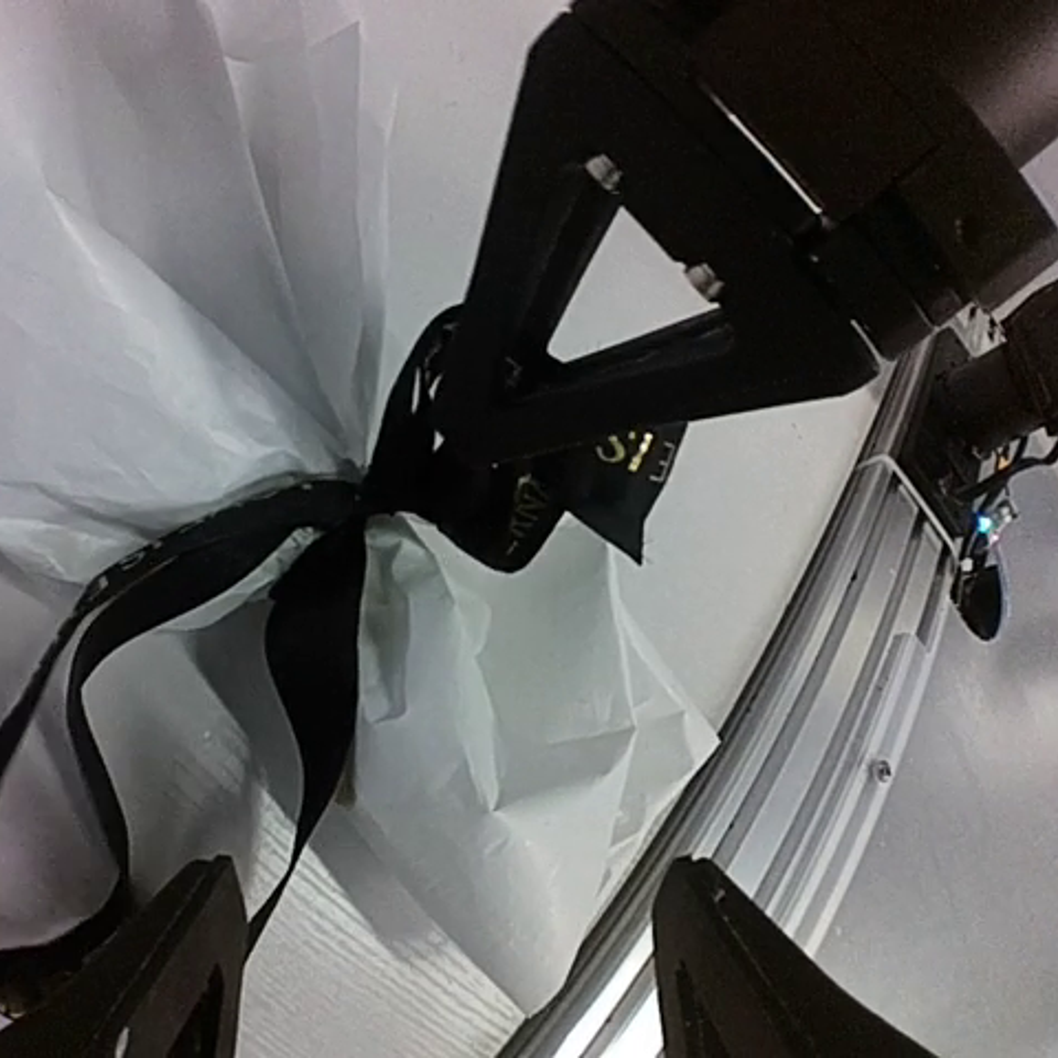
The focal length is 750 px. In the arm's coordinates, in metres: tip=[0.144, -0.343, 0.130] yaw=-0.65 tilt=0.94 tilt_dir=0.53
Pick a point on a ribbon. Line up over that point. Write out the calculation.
Ribbon: pixel (311, 640)
Where the gripper would land: (259, 846)
Error right in the picture ≈ -0.001 m
Error up in the picture ≈ 0.052 m
Picture right, in the arm's axes = (cos(yaw), sin(yaw)) = (cos(-0.65), sin(-0.65)) = (0.796, -0.605)
Picture up, in the arm's axes = (-sin(yaw), cos(yaw)) = (0.605, 0.796)
Move = error right × picture right + error up × picture up = -0.001 × (0.796, -0.605) + 0.052 × (0.605, 0.796) = (0.031, 0.042) m
Target = tip + move = (0.144, -0.343) + (0.031, 0.042) = (0.175, -0.301) m
Length of the move = √(0.031² + 0.042²) = 0.052 m
Lined up already (within 0.02 m)? 0.052 ≥ 0.02, so no
